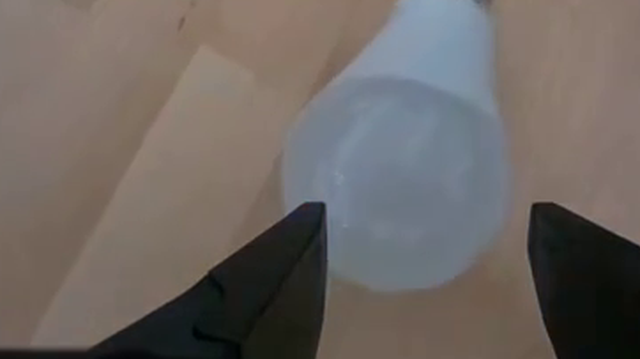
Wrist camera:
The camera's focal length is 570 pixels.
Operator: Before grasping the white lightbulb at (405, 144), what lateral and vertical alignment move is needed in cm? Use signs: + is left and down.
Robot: (0.3, -1.1)
